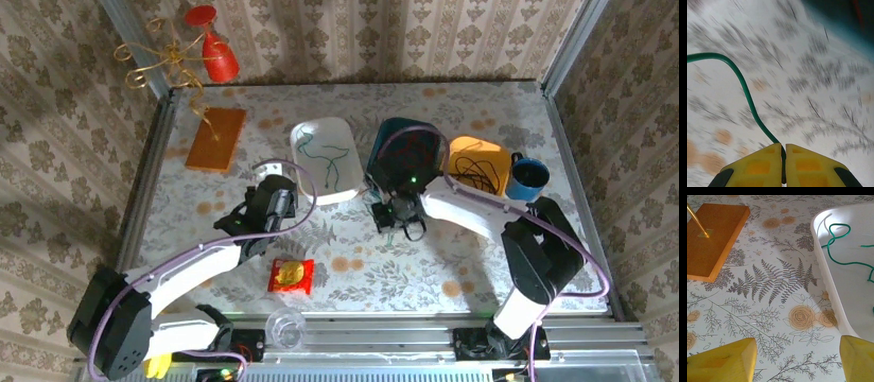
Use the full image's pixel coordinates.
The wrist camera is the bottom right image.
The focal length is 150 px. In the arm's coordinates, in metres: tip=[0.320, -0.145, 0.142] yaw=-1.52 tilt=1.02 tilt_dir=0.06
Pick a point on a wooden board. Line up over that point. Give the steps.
Wooden board: at (706, 239)
Spot straight below the gripper: (798, 365)
Error right in the image ~ -0.184 m
Error up in the image ~ 0.228 m
Image right, in the arm's axes = (cos(yaw), sin(yaw)) = (cos(-1.52), sin(-1.52)) = (0.051, -0.999)
Image up, in the arm's axes = (-sin(yaw), cos(yaw)) = (0.999, 0.051)
Move = error right * image right + error up * image up = -0.184 * (0.051, -0.999) + 0.228 * (0.999, 0.051) = (0.218, 0.195) m
Goal = tip + move = (0.320, -0.145) + (0.218, 0.195) = (0.538, 0.050) m
Distance to move = sqrt(0.218**2 + 0.195**2) = 0.292 m
Lined up to begin with (within 0.02 m)? 0.292 >= 0.02, so no
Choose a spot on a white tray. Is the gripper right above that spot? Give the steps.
White tray: at (825, 273)
Spot straight below the gripper: (798, 365)
Error right in the image ~ 0.037 m
Error up in the image ~ 0.105 m
Image right, in the arm's axes = (cos(yaw), sin(yaw)) = (cos(-1.52), sin(-1.52)) = (0.051, -0.999)
Image up, in the arm's axes = (-sin(yaw), cos(yaw)) = (0.999, 0.051)
Move = error right * image right + error up * image up = 0.037 * (0.051, -0.999) + 0.105 * (0.999, 0.051) = (0.107, -0.032) m
Goal = tip + move = (0.320, -0.145) + (0.107, -0.032) = (0.427, -0.177) m
Distance to move = sqrt(0.107**2 + (-0.032)**2) = 0.112 m
Lined up (within 0.02 m)? 0.112 >= 0.02, so no
